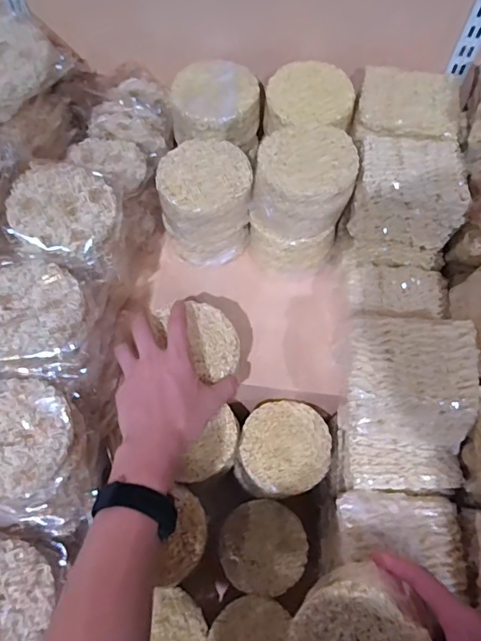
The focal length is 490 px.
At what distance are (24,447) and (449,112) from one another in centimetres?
61.8

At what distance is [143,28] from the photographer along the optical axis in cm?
66.7

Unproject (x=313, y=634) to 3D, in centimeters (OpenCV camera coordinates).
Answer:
(5.9, 25.6, 40.2)

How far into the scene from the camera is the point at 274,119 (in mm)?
633

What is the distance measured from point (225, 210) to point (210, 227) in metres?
0.037

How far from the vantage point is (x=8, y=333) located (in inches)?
19.07

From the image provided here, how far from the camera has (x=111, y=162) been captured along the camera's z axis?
2.199 feet

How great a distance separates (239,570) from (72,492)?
0.275 metres

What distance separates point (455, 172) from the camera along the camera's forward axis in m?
0.577

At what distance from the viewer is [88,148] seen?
693mm

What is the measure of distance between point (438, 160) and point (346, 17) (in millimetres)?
217

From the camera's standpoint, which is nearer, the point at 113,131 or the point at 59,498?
the point at 59,498

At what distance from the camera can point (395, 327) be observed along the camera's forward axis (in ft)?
1.676

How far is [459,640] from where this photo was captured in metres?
0.372

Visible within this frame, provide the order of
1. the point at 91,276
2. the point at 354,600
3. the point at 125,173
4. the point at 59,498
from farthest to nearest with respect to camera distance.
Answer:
the point at 125,173 → the point at 91,276 → the point at 59,498 → the point at 354,600

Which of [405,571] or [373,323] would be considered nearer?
[405,571]

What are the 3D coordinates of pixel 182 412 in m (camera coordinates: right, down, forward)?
(-0.054, 0.086, 0.463)

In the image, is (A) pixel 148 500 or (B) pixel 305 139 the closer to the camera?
(A) pixel 148 500

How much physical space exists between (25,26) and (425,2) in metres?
0.482

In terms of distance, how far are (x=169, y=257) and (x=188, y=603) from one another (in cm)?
46.4

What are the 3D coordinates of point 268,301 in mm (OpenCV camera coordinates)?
(40, -27, 695)

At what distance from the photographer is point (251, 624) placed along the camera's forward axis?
61.1 centimetres

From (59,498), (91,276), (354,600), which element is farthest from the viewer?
(91,276)
